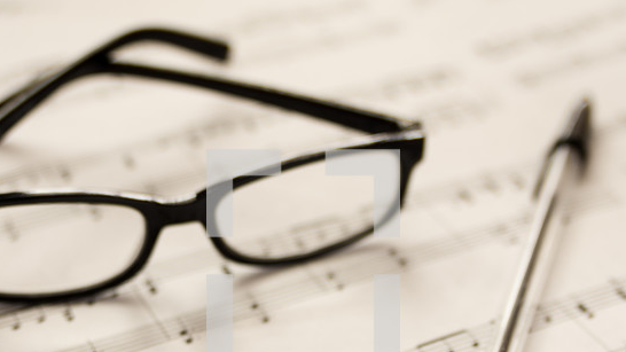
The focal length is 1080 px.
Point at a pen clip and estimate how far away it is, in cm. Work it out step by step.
Position in the image: (570, 140)
Endpoints: (533, 198), (589, 103)
Size in the image = sqrt((589 - 533)**2 + (198 - 103)**2) = 110 px
Actual size ~ 3.3 cm
Depth = focal length * actual size / size in the image = 1080 * 3.3 / 110 = 32.4 cm
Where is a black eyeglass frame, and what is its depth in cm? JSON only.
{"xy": [151, 208], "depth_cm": 26.8}
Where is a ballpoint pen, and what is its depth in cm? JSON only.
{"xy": [524, 288], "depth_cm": 26.8}
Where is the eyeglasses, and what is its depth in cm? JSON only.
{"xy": [133, 221], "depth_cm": 29.8}
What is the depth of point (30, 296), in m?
0.273
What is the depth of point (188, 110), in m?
0.351
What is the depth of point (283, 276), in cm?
28.7
